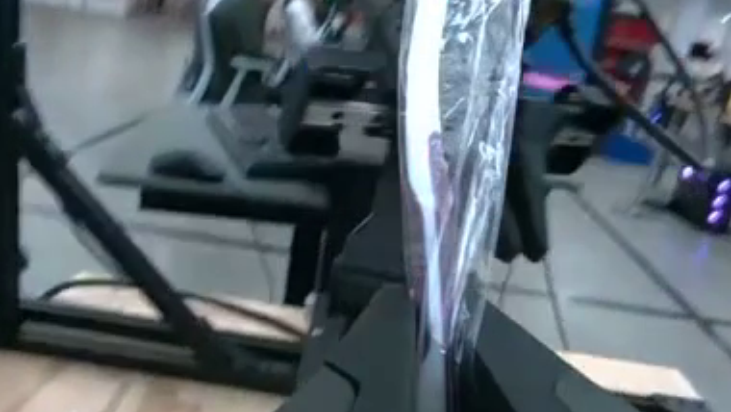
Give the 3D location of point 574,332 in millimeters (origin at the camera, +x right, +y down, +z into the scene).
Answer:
(933, 565, 2778)

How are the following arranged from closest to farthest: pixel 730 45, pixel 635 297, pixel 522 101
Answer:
1. pixel 522 101
2. pixel 635 297
3. pixel 730 45

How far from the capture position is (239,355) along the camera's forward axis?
618mm

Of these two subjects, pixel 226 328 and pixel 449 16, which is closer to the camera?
pixel 449 16

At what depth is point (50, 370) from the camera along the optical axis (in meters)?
0.588

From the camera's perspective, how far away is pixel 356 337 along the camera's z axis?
82 millimetres

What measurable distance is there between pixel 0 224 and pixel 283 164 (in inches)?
20.81

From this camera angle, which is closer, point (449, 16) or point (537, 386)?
point (537, 386)

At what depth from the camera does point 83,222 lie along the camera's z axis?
1.836 feet

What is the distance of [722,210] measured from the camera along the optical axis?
14.632 feet

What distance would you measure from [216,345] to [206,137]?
0.663 metres

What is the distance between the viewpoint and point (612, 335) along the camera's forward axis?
110.30 inches

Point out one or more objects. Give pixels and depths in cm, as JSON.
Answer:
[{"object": "wrapped toothbrush", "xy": [454, 87], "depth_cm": 10.1}]

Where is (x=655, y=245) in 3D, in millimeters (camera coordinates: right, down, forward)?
(1910, 261, 4086)

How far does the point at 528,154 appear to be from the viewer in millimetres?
295

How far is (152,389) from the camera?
58.5 centimetres

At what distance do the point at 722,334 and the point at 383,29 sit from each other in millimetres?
3256

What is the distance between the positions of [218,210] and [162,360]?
1.288 ft
